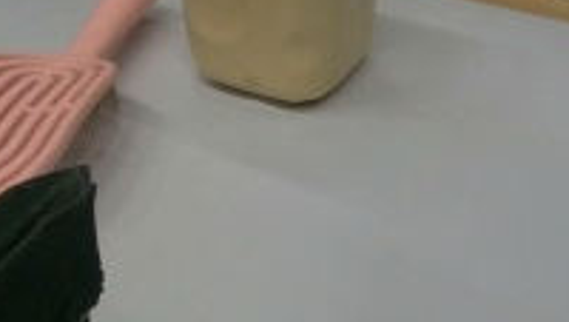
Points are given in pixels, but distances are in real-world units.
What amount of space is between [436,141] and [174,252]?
134mm

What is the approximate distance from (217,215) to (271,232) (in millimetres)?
24

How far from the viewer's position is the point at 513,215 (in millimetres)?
251

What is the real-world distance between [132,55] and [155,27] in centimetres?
3.8

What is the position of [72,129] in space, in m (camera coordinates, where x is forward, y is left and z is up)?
(0.253, 0.086, 0.013)

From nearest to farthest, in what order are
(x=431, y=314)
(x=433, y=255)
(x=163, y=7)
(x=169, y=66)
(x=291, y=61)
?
(x=431, y=314) < (x=433, y=255) < (x=291, y=61) < (x=169, y=66) < (x=163, y=7)

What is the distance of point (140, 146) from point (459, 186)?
0.147 metres

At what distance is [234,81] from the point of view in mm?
319

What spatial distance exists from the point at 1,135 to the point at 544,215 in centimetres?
22.1

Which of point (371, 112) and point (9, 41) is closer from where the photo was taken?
point (371, 112)

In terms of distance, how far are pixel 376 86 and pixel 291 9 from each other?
75 mm

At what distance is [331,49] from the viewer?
30.1cm

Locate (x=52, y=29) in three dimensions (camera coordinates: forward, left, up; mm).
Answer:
(393, 147, 83)

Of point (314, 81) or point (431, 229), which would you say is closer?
point (431, 229)

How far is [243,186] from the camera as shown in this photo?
0.269m

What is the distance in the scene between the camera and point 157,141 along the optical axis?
29.7cm

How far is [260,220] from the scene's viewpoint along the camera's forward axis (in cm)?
25.2

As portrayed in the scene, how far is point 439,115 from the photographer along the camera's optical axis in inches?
12.17

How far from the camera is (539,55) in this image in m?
0.357

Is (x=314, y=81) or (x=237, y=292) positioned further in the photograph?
(x=314, y=81)

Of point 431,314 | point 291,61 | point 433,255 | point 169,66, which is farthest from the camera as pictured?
point 169,66

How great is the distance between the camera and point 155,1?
38.4 centimetres

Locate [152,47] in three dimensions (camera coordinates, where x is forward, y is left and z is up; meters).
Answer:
(0.373, 0.079, 0.068)
